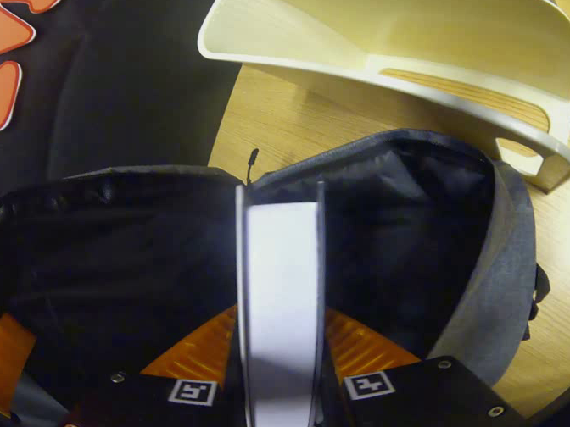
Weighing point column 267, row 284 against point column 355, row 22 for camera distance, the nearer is point column 267, row 284.
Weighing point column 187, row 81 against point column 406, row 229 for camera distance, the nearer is point column 406, row 229.
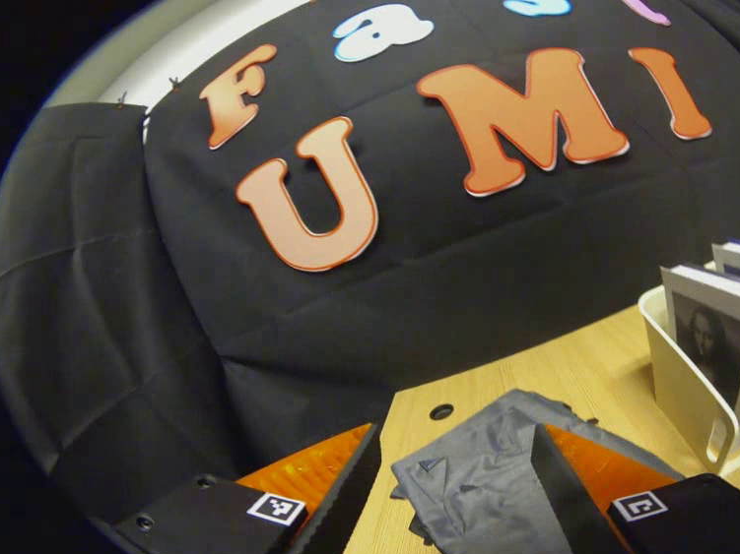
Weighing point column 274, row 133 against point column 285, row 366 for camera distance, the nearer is point column 274, row 133.
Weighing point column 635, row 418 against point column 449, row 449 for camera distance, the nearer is point column 635, row 418.
